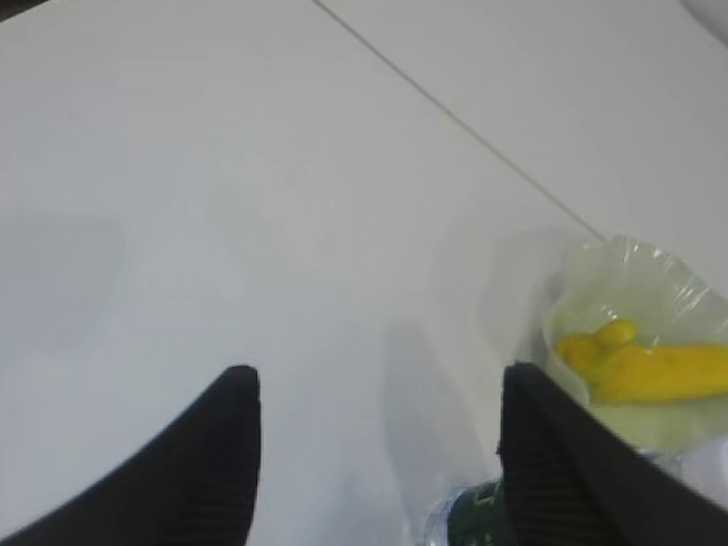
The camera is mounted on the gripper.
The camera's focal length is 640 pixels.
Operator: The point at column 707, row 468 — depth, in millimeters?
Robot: 224mm
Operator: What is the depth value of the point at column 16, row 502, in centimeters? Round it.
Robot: 28cm
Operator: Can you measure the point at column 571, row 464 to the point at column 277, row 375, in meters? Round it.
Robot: 0.28m
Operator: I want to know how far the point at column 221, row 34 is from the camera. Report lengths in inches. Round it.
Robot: 18in
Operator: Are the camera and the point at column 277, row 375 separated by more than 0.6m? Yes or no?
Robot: No
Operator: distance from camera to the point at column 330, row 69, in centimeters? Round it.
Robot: 50cm
